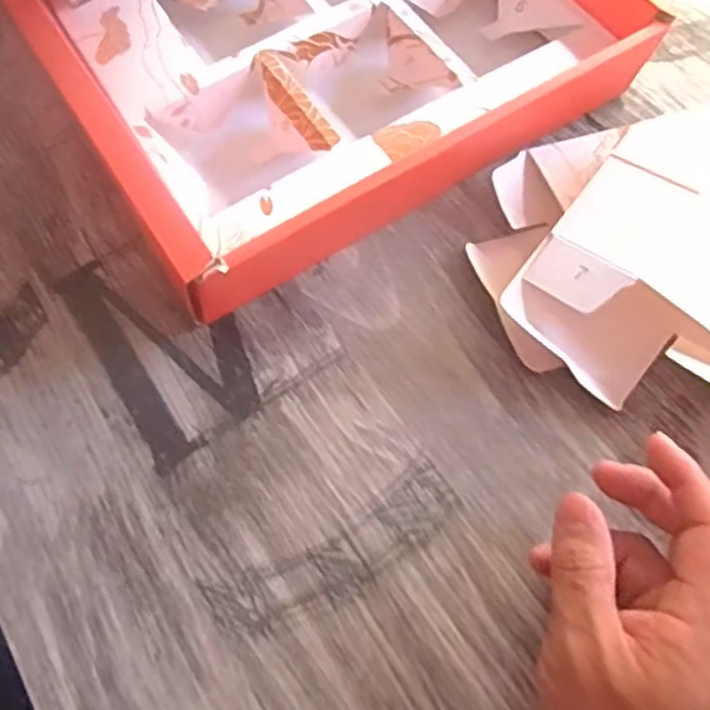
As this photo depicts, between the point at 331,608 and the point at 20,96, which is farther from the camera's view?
the point at 20,96

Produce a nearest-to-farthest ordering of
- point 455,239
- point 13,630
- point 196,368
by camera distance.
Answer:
point 13,630 → point 196,368 → point 455,239

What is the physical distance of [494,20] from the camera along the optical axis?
0.517 m

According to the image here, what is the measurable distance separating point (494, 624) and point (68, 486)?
22.4 centimetres

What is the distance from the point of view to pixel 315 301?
443mm

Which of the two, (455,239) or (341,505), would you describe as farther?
(455,239)

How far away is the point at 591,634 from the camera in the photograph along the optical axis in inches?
13.19

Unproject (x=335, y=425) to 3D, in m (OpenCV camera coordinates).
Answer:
(-0.014, 0.036, 0.423)

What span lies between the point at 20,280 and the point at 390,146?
246 mm

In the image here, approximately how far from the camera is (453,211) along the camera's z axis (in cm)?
47.1

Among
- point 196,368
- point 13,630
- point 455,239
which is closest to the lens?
point 13,630

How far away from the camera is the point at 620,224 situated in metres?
0.435

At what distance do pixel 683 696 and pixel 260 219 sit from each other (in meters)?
0.273

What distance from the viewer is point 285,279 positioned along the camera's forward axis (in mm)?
444

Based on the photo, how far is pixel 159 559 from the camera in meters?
0.390

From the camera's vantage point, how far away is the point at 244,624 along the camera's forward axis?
386 millimetres

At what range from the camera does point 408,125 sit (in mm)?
443

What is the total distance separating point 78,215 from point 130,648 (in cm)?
25.0

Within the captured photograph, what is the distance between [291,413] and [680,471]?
18.3cm

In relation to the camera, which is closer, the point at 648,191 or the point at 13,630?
the point at 13,630

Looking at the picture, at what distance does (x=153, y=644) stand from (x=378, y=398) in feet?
0.559

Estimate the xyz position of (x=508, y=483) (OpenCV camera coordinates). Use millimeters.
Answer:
(75, 62, 425)

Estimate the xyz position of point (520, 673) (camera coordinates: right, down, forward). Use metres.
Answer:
(0.070, 0.141, 0.395)
